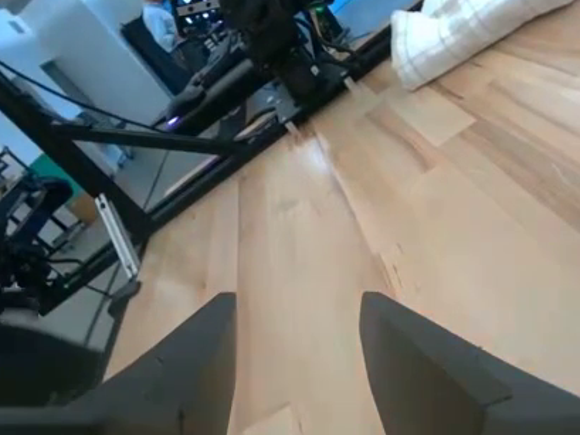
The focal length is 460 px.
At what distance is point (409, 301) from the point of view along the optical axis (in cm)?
30.8

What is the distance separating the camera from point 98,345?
1.915ft

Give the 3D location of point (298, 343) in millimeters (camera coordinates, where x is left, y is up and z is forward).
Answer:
(-6, -94, 343)

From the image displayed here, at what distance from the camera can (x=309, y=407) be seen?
0.956ft

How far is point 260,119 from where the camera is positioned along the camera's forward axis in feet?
2.763

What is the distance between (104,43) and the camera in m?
4.884

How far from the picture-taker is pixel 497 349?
9.68 inches

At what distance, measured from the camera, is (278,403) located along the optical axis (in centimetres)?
30.9

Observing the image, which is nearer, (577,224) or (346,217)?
(577,224)

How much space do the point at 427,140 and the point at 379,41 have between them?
336mm

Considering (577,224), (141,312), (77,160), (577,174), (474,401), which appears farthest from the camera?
(77,160)

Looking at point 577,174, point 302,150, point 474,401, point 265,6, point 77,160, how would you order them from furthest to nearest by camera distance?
point 77,160 > point 302,150 > point 265,6 > point 577,174 > point 474,401

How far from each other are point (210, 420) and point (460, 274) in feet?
0.845

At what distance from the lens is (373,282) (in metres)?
0.343

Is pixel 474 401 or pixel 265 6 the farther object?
pixel 265 6

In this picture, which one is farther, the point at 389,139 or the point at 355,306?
the point at 389,139

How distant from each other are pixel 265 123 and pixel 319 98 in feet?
0.348

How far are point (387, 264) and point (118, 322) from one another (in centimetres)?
40.7

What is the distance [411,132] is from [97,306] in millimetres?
528

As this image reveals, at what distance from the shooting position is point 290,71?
0.690 m

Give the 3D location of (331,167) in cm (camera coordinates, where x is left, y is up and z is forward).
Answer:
(-4.6, 5.7, 53.4)

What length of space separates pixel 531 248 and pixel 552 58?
0.224 m

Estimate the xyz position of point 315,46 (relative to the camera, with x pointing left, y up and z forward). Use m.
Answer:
(-0.038, 0.260, 0.707)
